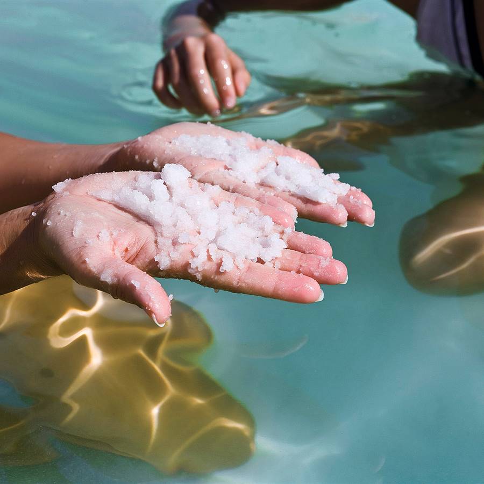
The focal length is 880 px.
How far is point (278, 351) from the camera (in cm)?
56.0
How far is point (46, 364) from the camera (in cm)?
54.2
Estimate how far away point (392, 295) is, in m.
0.602
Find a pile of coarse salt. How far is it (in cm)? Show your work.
Position in the image: (197, 220)
Opposite edges: (63, 186), (279, 254)
Span in pixels = sqrt((279 - 63)**2 + (254 - 186)**2) = 226 px
True span ~ 12.5 cm
Depth = focal length * true span / span in pixels = 880 * 12.5 / 226 = 48.7 cm
